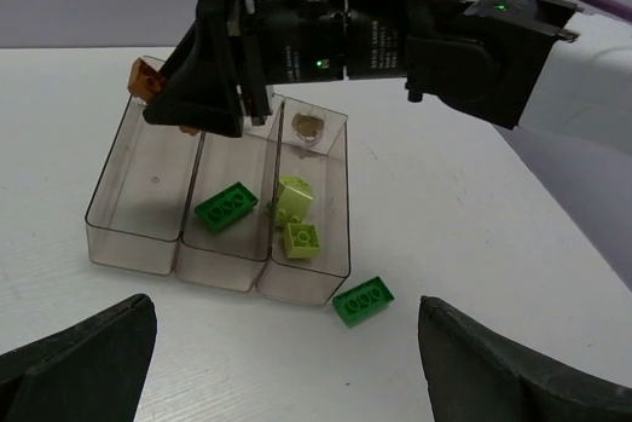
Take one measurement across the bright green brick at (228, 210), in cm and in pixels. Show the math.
Real span: about 3.8 cm
Edge pixels: (219, 193), (236, 223)
Span in the image = sqrt((236 - 219)^2 + (223 - 193)^2) = 34 px
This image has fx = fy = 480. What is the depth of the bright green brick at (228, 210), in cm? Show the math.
Depth = focal length * real span / span in the image = 480 * 3.8 / 34 = 53.6 cm
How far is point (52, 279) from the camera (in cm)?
41.0
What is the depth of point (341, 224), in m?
0.496
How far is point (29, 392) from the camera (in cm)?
8.2
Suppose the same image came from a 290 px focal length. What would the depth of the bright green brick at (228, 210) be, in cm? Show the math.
Depth = focal length * real span / span in the image = 290 * 3.8 / 34 = 32.4 cm
